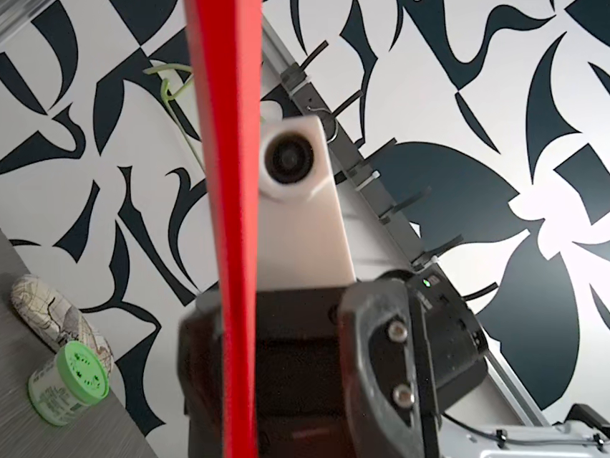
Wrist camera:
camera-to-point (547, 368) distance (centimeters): 75.8
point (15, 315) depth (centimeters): 52.8
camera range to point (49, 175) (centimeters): 67.8
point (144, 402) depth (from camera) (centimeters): 69.9
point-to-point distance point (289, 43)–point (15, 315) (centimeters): 51.0
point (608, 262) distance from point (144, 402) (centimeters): 70.8
